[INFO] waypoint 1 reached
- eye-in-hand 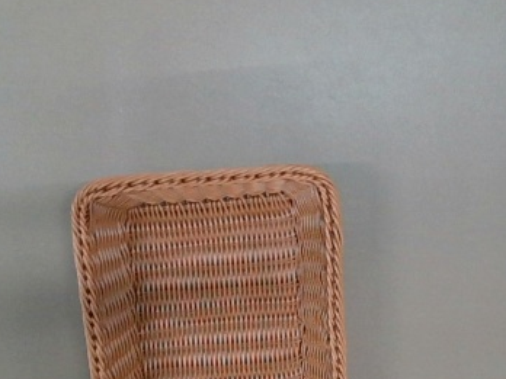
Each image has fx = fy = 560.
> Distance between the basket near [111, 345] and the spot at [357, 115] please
32.9 centimetres.
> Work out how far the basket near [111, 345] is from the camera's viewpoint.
54.5 centimetres.
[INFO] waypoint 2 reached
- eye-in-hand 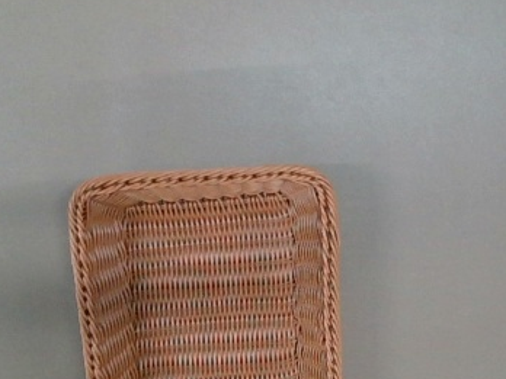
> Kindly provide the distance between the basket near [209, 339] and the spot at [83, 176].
20.9 centimetres.
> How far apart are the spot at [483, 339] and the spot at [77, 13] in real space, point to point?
52.8 centimetres.
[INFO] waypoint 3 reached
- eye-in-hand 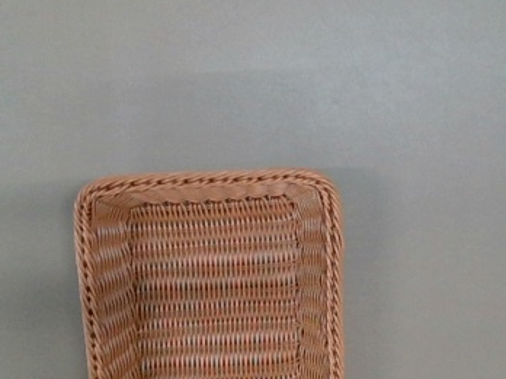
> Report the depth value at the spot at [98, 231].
53.9 centimetres.
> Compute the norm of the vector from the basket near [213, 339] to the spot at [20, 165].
26.0 centimetres.
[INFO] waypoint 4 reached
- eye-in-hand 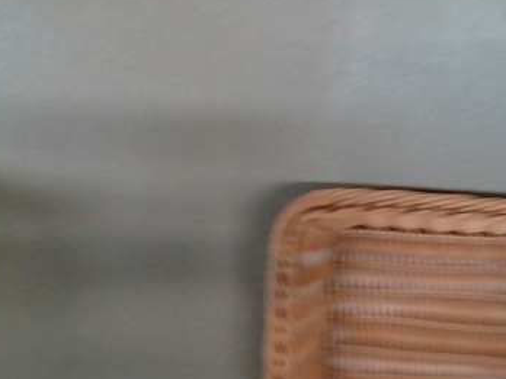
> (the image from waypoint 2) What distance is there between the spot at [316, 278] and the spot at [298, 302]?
5.1 centimetres.
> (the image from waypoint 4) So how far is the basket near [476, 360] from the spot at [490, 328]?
2.6 centimetres.
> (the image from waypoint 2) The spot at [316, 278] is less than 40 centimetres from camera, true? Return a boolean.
False
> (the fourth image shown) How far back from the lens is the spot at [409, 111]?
36.4 centimetres.
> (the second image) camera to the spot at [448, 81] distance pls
55.2 centimetres.
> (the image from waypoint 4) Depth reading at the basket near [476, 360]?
38.7 centimetres.
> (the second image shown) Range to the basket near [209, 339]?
58.4 centimetres.
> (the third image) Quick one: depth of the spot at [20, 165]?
57.0 centimetres.
